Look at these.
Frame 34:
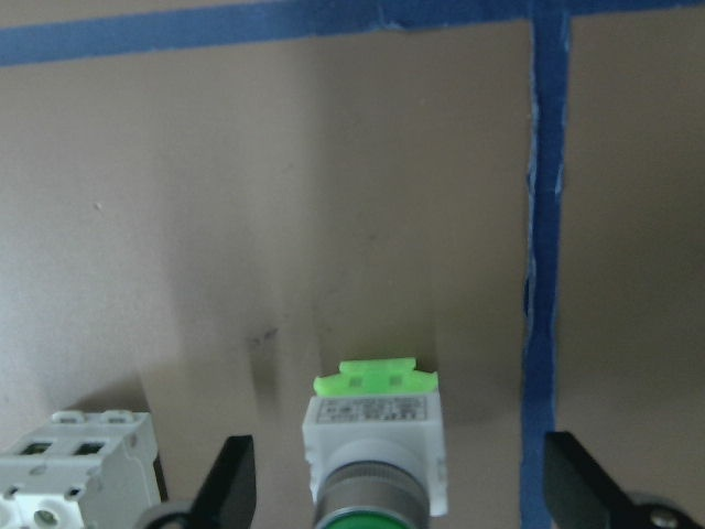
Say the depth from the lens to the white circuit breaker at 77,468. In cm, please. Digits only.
14.7
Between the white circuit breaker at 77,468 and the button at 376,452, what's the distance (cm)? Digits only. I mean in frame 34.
8.9
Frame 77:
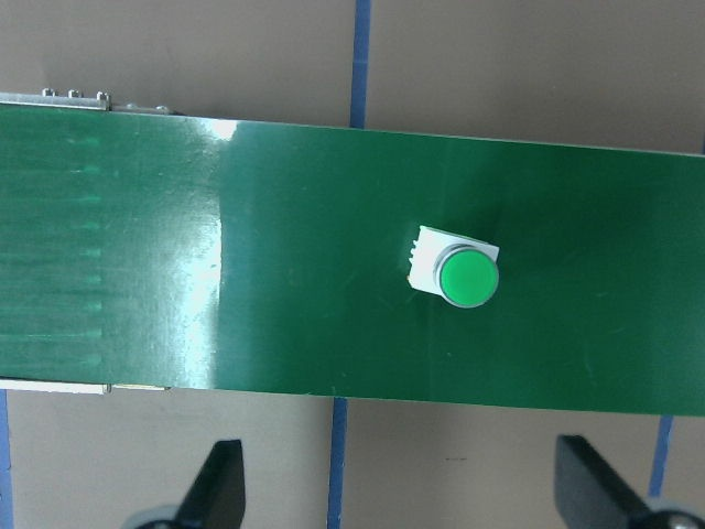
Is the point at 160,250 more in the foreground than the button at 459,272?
no
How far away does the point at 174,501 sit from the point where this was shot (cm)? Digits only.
37.5
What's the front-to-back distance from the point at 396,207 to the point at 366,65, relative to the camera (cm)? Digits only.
5.4
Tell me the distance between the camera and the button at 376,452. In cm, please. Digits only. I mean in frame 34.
12.6
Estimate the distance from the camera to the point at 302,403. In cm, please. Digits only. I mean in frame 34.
17.0
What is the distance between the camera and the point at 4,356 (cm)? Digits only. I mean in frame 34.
17.4
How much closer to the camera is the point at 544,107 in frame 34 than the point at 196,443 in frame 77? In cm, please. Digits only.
23.2
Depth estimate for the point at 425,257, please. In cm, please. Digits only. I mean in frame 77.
27.1
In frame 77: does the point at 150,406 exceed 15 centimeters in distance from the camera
yes
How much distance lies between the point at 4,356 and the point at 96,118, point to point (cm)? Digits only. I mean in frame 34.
9.1
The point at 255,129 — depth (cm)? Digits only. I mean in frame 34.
14.4
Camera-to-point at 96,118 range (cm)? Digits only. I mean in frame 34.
14.7
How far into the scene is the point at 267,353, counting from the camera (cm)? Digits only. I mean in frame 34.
16.5
